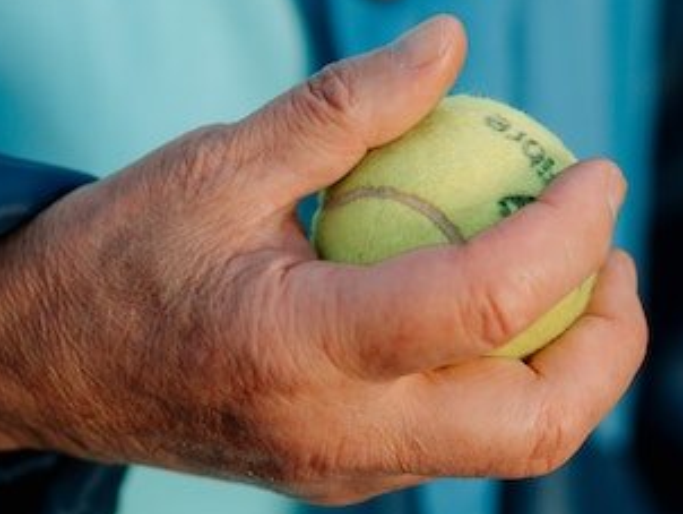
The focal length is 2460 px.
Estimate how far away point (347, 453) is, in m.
0.59
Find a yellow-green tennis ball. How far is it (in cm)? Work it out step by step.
Pixel: (448, 195)
Opposite edges: (324, 193), (573, 164)
Size in pixels = √((573 - 324)² + (193 - 164)²) = 251 px
Physical size ≈ 6.2 cm
Distance from the camera = focal length · physical size / size in pixels = 2460 · 6.2 / 251 = 60.8 cm
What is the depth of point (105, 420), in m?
0.62
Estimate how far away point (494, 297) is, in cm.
54.5
